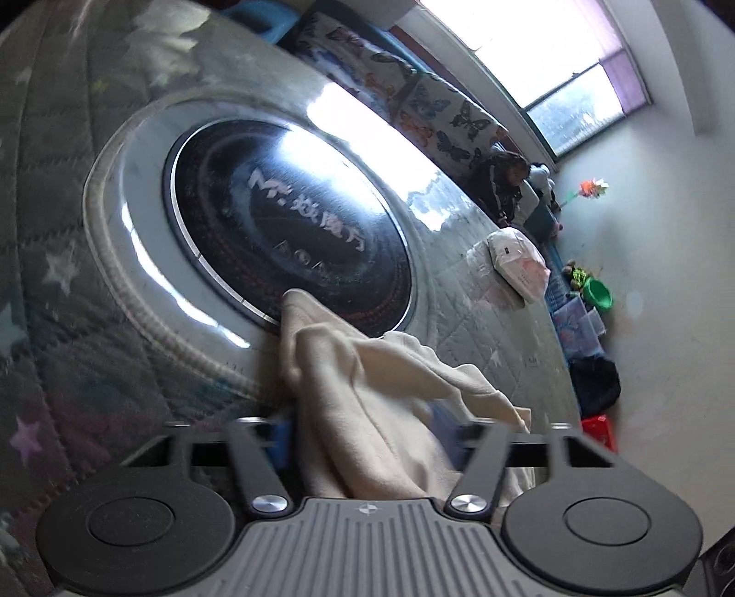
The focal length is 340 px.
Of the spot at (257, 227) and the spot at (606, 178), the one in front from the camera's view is the spot at (257, 227).
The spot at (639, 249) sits one hundred eighty-six centimetres from the camera.
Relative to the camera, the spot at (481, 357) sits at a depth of thirty-four centimetres.
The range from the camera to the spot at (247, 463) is eight centimetres.
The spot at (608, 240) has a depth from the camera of two hundred eight centimetres.
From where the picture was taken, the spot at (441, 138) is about one hundred sixty-four centimetres away.
